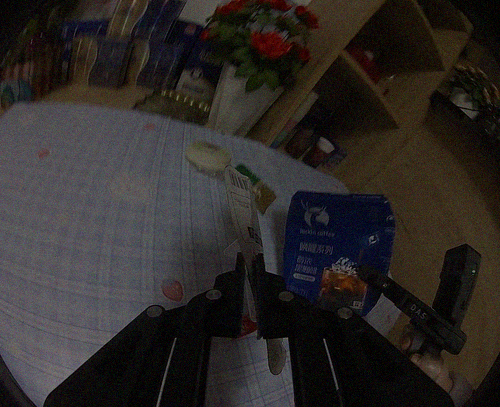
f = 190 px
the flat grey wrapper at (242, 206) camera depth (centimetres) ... 13.1
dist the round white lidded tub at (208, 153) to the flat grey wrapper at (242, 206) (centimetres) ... 21.5
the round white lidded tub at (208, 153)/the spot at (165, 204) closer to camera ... spot at (165, 204)
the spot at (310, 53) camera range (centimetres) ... 36.8
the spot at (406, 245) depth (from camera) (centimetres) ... 54.5
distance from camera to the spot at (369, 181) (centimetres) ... 72.2
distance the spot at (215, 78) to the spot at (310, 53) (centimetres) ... 34.2
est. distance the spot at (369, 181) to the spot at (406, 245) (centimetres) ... 32.5
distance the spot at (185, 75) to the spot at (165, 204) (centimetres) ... 53.0
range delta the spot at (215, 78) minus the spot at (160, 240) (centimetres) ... 34.1
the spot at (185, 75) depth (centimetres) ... 51.7
